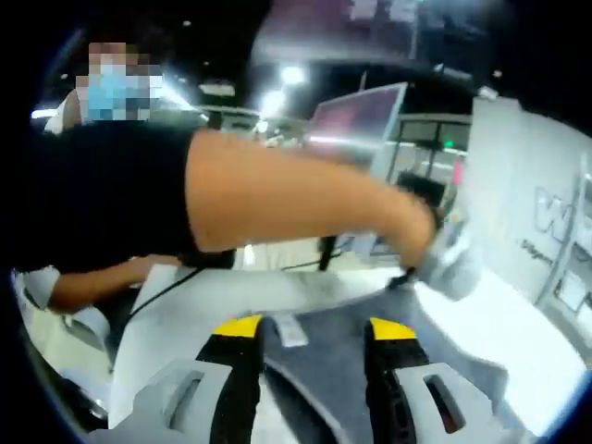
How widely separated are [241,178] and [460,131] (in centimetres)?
383.1

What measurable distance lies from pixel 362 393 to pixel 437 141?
13.090ft

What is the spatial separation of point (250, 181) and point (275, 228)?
4.1cm

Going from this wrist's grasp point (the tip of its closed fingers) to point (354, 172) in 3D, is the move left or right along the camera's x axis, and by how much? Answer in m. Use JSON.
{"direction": "right", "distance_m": 0.029}

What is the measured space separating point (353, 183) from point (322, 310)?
210 mm

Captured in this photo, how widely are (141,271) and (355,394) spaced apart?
43.6cm

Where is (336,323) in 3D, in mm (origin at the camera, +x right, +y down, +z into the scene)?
(42, 135, 264)

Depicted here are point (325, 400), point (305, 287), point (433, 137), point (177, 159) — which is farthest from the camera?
point (433, 137)

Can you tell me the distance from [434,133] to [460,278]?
13.002ft

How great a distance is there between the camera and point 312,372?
7.21 inches

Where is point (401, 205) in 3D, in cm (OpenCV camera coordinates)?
(9.0, -2.4, 17.3)

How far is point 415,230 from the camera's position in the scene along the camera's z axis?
0.185m

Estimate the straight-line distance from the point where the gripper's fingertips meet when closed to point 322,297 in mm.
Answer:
207

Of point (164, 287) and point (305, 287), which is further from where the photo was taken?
point (305, 287)

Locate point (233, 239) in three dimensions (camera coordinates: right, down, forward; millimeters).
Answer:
(-57, 6, 144)

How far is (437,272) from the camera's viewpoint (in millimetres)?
183

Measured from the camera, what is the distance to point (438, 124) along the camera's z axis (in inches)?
106.34

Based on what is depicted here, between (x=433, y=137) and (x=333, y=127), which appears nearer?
(x=333, y=127)

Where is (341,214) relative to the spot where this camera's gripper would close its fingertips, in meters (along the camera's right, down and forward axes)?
(0.016, -0.069, 0.030)

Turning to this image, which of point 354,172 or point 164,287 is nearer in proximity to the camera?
point 354,172

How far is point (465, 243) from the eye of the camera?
0.164m

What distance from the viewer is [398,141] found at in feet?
12.086

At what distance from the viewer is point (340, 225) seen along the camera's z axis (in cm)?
16.5

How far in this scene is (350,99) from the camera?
1.205 ft

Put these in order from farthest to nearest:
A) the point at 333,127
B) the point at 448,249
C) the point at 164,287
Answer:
the point at 333,127 > the point at 164,287 > the point at 448,249

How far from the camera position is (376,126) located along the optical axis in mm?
289

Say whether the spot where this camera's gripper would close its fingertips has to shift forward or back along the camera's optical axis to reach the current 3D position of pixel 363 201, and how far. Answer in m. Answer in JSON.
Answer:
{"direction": "forward", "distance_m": 0.032}
